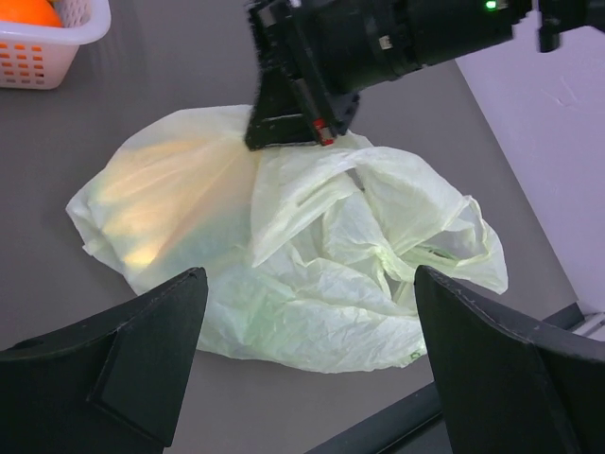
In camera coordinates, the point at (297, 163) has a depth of 27 cm.
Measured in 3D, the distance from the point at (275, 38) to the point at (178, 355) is 18 cm.
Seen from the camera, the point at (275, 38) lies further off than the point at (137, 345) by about 12 cm.
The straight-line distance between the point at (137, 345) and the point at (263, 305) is 19 cm.
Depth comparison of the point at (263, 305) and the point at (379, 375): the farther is the point at (379, 375).
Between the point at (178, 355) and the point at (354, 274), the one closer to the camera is the point at (178, 355).
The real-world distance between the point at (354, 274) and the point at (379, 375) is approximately 19 cm.
